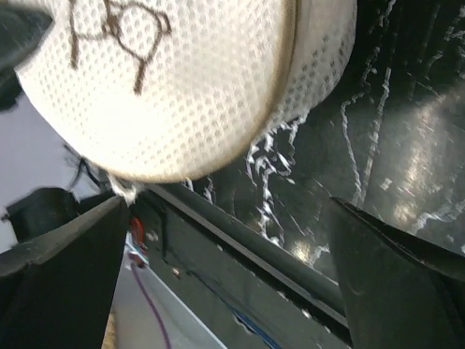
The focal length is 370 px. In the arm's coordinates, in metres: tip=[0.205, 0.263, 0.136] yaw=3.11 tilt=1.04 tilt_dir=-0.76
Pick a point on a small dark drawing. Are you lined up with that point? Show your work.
Small dark drawing: at (115, 9)
Going straight down, the gripper lands at: (382, 156)
Error right in the picture ≈ -0.059 m
Error up in the picture ≈ 0.080 m
Picture right, in the arm's axes = (cos(yaw), sin(yaw)) = (cos(3.11), sin(3.11)) = (-1.000, 0.032)
Picture up, in the arm's axes = (-sin(yaw), cos(yaw)) = (-0.032, -1.000)
Move = error right × picture right + error up × picture up = -0.059 × (-1.000, 0.032) + 0.080 × (-0.032, -1.000) = (0.056, -0.082) m
Target = tip + move = (0.205, 0.263) + (0.056, -0.082) = (0.261, 0.181) m
Distance to move = √(0.056² + (-0.082)²) = 0.099 m
Lined up (within 0.02 m)? 0.099 ≥ 0.02, so no
